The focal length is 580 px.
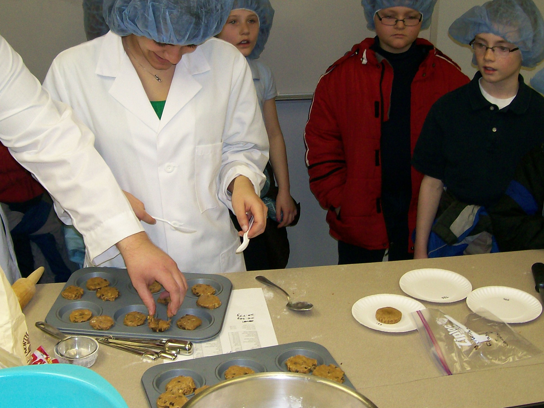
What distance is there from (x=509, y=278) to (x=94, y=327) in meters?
1.13

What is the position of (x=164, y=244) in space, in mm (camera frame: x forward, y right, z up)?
(1873, -347, -129)

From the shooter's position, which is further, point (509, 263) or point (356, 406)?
point (509, 263)

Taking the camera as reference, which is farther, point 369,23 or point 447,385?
point 369,23

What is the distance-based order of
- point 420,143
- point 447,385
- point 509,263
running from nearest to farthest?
point 447,385 → point 509,263 → point 420,143

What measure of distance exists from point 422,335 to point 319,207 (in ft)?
6.79

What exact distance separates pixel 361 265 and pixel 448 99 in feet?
3.07

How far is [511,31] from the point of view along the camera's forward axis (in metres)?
2.26

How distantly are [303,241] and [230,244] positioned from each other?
163 cm

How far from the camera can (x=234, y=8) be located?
274cm

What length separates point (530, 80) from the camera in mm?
2262

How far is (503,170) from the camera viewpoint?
2.23m

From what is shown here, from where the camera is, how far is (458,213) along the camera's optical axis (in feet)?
7.18

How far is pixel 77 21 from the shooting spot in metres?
2.95

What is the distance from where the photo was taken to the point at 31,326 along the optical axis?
1415 mm

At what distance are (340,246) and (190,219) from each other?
1.26 meters

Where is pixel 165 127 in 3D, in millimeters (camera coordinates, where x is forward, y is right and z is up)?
(1795, -331, 238)

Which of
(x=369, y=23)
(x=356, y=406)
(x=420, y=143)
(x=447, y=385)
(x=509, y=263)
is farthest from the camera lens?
(x=369, y=23)

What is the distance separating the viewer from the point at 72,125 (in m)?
1.58

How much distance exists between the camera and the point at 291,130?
335 cm

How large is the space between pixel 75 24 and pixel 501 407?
2.66m

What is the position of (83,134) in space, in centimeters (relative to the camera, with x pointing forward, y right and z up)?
(160, -53, 19)

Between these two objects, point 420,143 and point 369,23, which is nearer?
point 420,143
